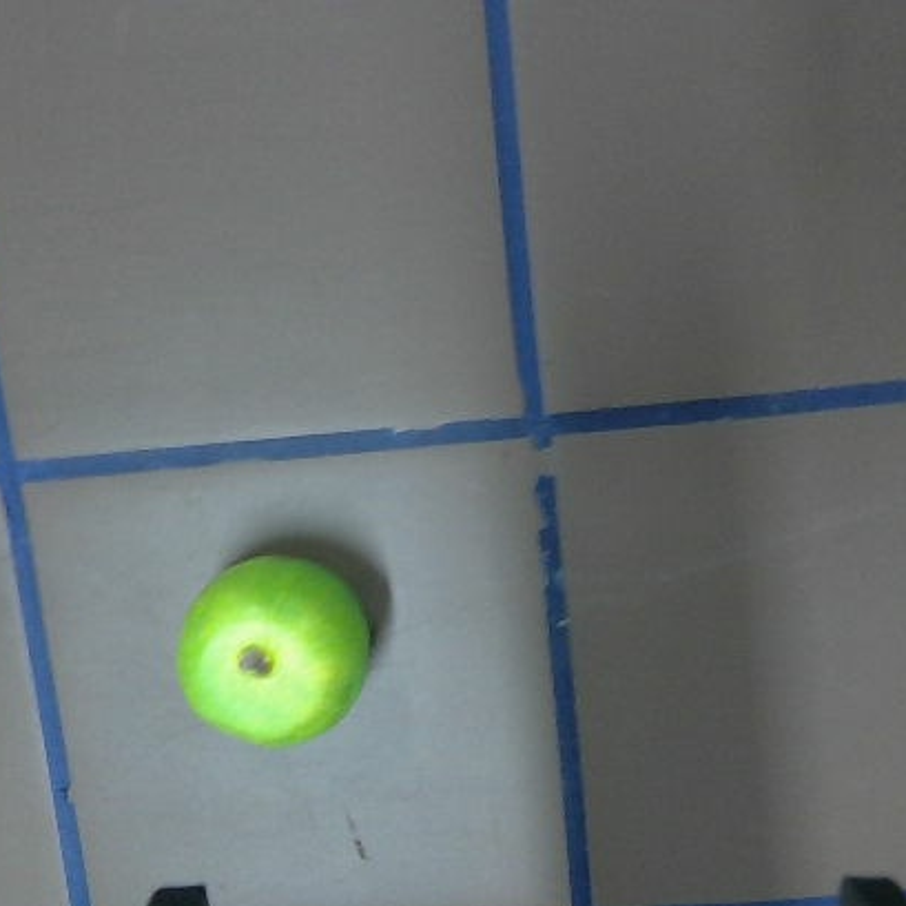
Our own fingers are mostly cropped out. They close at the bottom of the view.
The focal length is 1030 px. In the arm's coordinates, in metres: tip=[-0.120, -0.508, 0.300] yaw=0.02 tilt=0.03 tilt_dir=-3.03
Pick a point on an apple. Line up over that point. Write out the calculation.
Apple: pixel (271, 654)
Going straight down, the gripper lands at: (488, 584)
Offset right in the picture ≈ -0.086 m
Offset up in the picture ≈ -0.015 m
Picture right, in the arm's axes = (cos(yaw), sin(yaw)) = (cos(0.02), sin(0.02)) = (1.000, 0.020)
Picture up, in the arm's axes = (-sin(yaw), cos(yaw)) = (-0.020, 1.000)
Move = offset right × picture right + offset up × picture up = -0.086 × (1.000, 0.020) + (-0.015) × (-0.020, 1.000) = (-0.086, -0.017) m
Goal = tip + move = (-0.120, -0.508) + (-0.086, -0.017) = (-0.206, -0.525) m
Distance to move = √((-0.086)² + (-0.017)²) = 0.088 m
Lined up before the move (within 0.02 m)? 0.088 ≥ 0.02, so no
